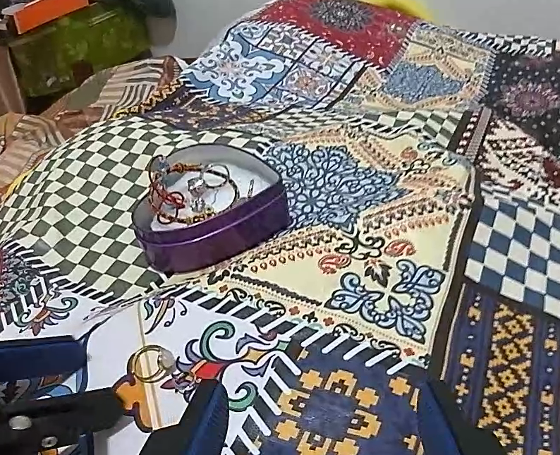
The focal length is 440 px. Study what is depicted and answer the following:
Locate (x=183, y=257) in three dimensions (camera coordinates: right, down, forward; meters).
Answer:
(-0.060, 0.017, 0.266)

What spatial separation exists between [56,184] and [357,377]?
30.8 cm

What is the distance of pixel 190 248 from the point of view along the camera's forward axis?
0.863 feet

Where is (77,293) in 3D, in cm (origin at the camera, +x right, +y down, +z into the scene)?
(-13.7, 4.0, 27.0)

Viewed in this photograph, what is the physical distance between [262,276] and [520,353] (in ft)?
0.466

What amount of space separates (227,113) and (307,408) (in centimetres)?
38.2

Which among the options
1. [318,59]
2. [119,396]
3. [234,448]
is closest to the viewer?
[234,448]

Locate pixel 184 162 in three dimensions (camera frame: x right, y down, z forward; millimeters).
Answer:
(-71, -49, 316)

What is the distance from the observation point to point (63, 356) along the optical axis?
0.569 feet

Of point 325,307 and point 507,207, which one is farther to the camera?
point 507,207

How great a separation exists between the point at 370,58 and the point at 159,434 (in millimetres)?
632

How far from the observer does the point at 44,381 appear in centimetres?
17.6

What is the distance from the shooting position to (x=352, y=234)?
9.74 inches

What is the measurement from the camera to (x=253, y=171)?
299 mm

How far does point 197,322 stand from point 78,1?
156.7 centimetres

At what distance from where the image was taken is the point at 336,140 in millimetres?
361

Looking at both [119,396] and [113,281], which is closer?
[119,396]

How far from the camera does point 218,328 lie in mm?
201

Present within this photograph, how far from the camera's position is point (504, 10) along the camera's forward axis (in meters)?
1.113

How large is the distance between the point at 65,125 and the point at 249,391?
1.059m

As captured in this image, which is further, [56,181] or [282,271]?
[56,181]

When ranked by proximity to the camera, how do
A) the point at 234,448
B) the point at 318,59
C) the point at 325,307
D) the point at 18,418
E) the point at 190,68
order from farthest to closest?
1. the point at 318,59
2. the point at 190,68
3. the point at 325,307
4. the point at 234,448
5. the point at 18,418

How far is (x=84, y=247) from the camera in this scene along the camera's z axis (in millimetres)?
306
